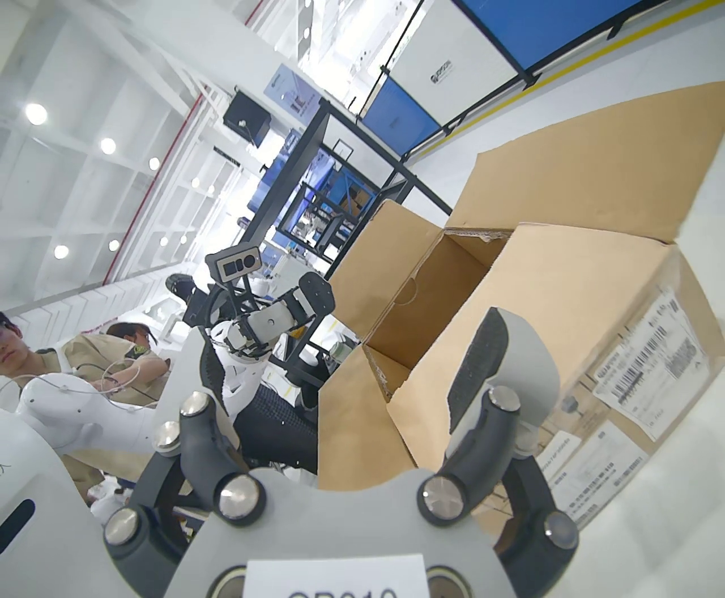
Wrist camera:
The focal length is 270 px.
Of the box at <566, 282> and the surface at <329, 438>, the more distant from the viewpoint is the surface at <329, 438>.
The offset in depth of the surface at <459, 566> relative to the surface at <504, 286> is -19.3 centimetres.
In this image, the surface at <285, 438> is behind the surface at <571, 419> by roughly 80.9 centimetres.
